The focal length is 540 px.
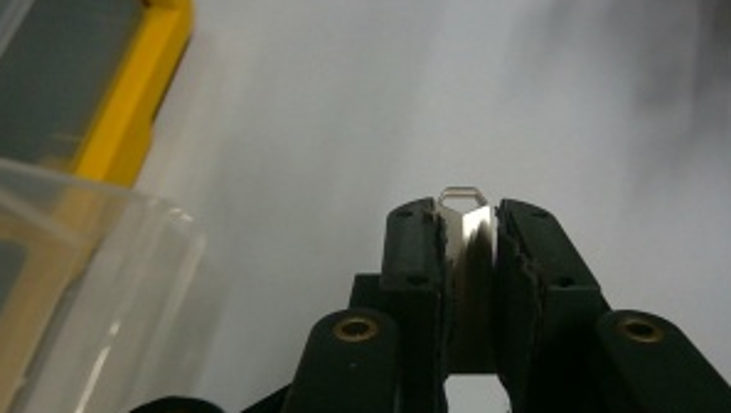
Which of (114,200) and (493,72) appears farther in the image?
(493,72)

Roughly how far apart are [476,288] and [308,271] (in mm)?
158

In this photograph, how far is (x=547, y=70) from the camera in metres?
0.274

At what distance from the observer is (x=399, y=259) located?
0.271ft

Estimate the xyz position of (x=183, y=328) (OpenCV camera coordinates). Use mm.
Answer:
(-78, 53, 237)

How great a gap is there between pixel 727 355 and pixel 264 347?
0.198m

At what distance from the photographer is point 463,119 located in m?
0.266

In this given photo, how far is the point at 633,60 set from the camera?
0.272 m

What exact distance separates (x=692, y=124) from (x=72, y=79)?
28.4cm

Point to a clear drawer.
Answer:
(28, 340)

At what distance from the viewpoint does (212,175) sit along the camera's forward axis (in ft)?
0.870

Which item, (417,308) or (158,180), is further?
(158,180)

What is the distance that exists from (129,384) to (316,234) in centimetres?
12.4

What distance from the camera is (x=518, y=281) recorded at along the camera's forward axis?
0.080 m

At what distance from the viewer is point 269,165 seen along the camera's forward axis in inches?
10.42

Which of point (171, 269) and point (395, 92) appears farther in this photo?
point (395, 92)

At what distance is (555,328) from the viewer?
0.071 meters

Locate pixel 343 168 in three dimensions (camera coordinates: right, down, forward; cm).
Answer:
(-1.0, -1.8, 26.1)
